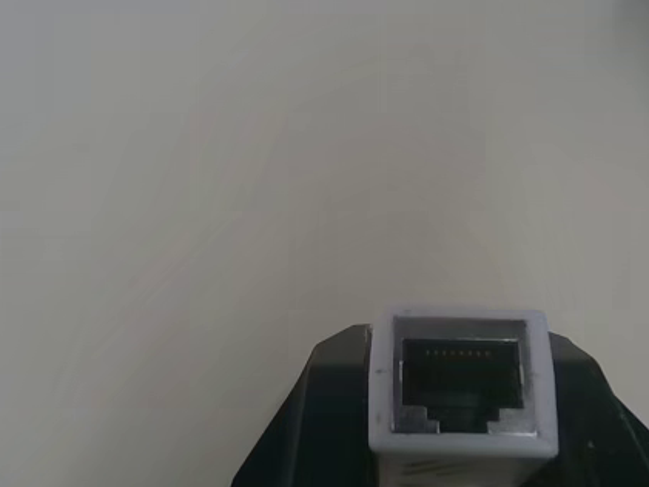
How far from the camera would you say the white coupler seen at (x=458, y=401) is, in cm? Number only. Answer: 6.7
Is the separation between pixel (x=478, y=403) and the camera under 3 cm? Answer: no
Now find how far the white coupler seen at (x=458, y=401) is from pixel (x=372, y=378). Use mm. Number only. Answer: 10
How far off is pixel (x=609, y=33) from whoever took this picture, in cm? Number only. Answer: 16.5
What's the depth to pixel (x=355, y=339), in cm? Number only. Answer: 8.0
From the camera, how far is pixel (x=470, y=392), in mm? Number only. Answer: 68
